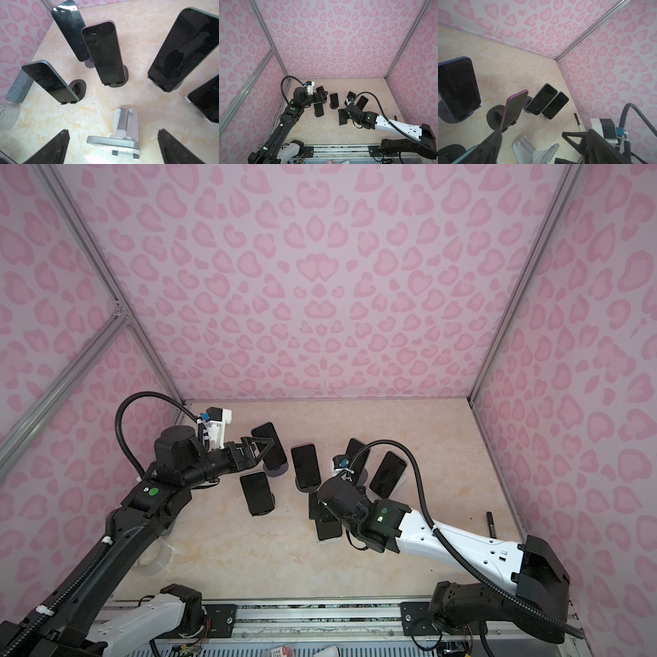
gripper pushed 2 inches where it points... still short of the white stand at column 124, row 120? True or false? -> true
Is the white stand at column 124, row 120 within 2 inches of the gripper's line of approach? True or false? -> false
